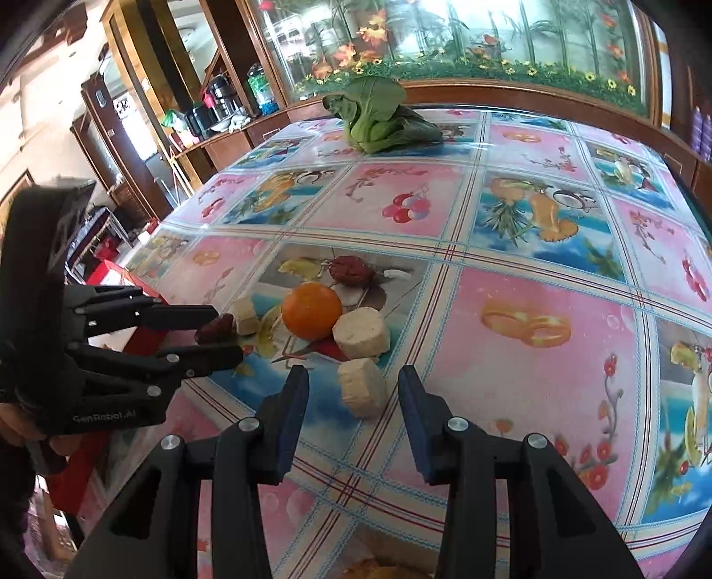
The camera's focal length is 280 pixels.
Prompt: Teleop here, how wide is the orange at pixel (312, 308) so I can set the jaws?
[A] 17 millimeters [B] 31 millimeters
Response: [B] 31 millimeters

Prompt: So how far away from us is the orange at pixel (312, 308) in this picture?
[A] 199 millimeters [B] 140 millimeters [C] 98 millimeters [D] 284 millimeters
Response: [B] 140 millimeters

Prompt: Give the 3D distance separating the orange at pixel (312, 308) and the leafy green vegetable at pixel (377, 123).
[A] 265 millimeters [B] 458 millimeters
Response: [A] 265 millimeters

